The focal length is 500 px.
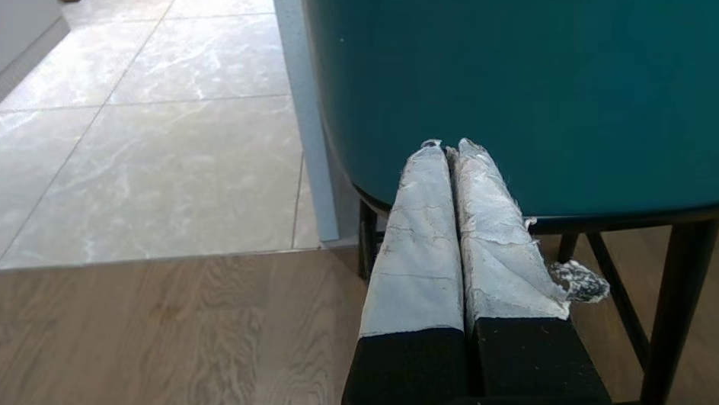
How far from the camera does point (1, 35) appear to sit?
5.141ft

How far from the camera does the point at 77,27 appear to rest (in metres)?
1.917

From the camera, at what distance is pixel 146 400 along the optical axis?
0.851 meters

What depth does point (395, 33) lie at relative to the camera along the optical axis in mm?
230

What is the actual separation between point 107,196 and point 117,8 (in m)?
1.179

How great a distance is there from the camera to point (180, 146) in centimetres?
133.4

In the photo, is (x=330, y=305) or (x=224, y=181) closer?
(x=330, y=305)

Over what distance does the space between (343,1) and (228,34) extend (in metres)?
1.704

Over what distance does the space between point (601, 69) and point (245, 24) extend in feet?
5.915

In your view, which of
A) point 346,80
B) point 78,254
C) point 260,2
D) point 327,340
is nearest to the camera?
point 346,80

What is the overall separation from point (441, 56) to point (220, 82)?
1439mm

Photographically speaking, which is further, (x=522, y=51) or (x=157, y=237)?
(x=157, y=237)

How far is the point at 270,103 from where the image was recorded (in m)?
1.457

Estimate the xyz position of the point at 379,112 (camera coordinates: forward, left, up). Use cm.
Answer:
(27.8, -1.2, 5.1)

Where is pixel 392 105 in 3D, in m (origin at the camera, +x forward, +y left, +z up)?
(0.269, -0.019, 0.053)

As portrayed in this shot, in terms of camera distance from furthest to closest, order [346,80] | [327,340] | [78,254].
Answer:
1. [78,254]
2. [327,340]
3. [346,80]

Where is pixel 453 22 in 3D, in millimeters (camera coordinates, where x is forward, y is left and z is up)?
(217, -43, 81)

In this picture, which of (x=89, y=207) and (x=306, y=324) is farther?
(x=89, y=207)

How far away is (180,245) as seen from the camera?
1.084 meters

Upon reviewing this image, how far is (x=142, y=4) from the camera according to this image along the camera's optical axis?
6.702 feet

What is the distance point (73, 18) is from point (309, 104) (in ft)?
5.355

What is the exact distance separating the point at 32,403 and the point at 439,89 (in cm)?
93.4

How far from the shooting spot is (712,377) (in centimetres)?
78.1
